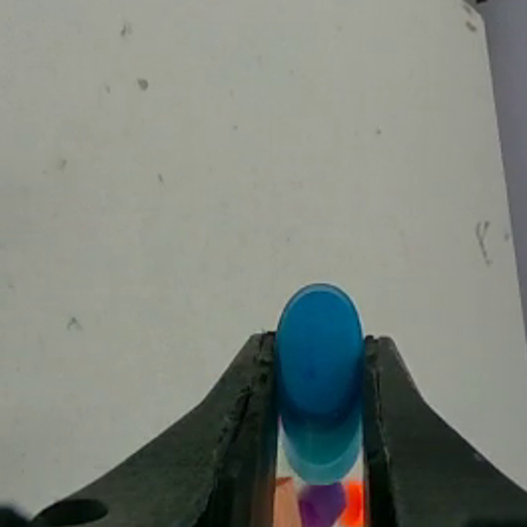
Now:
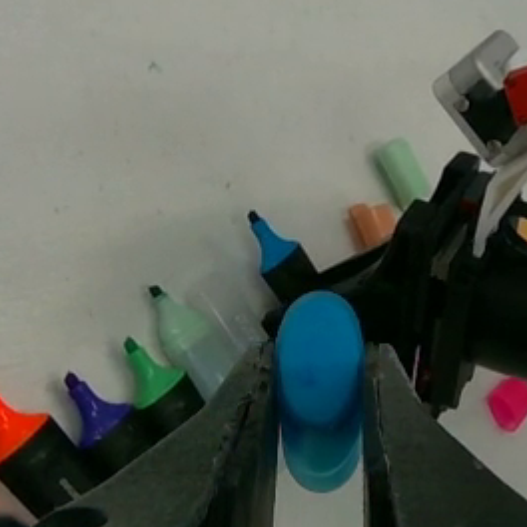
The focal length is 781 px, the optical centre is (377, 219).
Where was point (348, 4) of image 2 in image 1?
[283, 226]
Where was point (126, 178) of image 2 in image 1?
[17, 480]
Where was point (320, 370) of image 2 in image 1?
moved
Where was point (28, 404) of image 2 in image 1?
out of view
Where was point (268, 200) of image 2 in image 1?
hidden
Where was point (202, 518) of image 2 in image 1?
on the gripper
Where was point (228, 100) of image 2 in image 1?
[147, 359]
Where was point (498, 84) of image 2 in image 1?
out of view
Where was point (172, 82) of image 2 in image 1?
[91, 342]
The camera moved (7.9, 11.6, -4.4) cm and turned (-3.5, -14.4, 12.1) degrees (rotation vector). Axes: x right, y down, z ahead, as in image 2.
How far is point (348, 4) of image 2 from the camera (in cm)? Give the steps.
Same point in image 1: (283, 226)
Lens distortion: small
Without the rotation = (283, 226) rotated by (3.5, 14.4, -12.1) degrees = (477, 177)
Shift in y = 177 - 4 = 173 px
Pixels from centre = 177 - 219 = -42 px
Depth = (focal length * move down - pixels from centre * move ahead) / shift = (781 * 11.6 - (-42) * (-4.4)) / 173 = (9059.6 - 184.8) / 173 = 8874.8 / 173 = 51.3 cm
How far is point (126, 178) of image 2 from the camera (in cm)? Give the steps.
Same point in image 1: (17, 480)
Lens distortion: small
Without the rotation = (17, 480) rotated by (3.5, 14.4, -12.1) degrees = (288, 456)
Shift in y = 456 - 178 = 278 px
Pixels from centre = 456 - 219 = 237 px
Depth = (focal length * move down - pixels from centre * move ahead) / shift = (781 * 11.6 - 237 * (-4.4)) / 278 = (9059.6 - (-1042.8)) / 278 = 10102.4 / 278 = 36.3 cm
